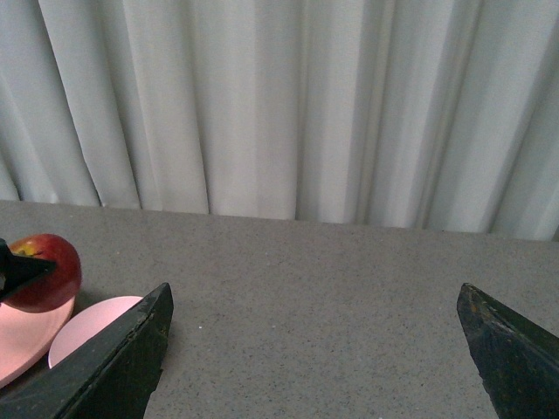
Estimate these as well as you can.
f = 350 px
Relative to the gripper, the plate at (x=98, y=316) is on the left.
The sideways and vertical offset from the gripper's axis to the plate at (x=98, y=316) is 23.1 centimetres to the left and 25.0 centimetres down.
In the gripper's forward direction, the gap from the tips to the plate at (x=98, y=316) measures 22.6 centimetres.
